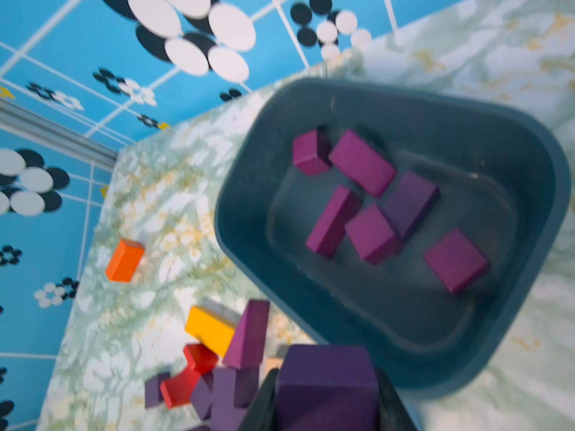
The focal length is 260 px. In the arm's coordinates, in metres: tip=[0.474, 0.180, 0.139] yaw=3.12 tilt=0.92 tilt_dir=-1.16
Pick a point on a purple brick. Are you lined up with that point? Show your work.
Purple brick: at (327, 390)
Going straight down, the gripper lands at: (318, 383)
Offset right in the image ~ 0.014 m
Offset up in the image ~ 0.002 m
Image right, in the arm's axes = (cos(yaw), sin(yaw)) = (cos(3.12), sin(3.12)) = (-1.000, 0.022)
Image up, in the arm's axes = (-sin(yaw), cos(yaw)) = (-0.022, -1.000)
Move = offset right * image right + offset up * image up = 0.014 * (-1.000, 0.022) + 0.002 * (-0.022, -1.000) = (-0.014, -0.002) m
Target = tip + move = (0.474, 0.180) + (-0.014, -0.002) = (0.460, 0.178) m
Distance to move = sqrt((-0.014)**2 + (-0.002)**2) = 0.014 m
Lined up (within 0.02 m)? 0.014 < 0.02, so yes
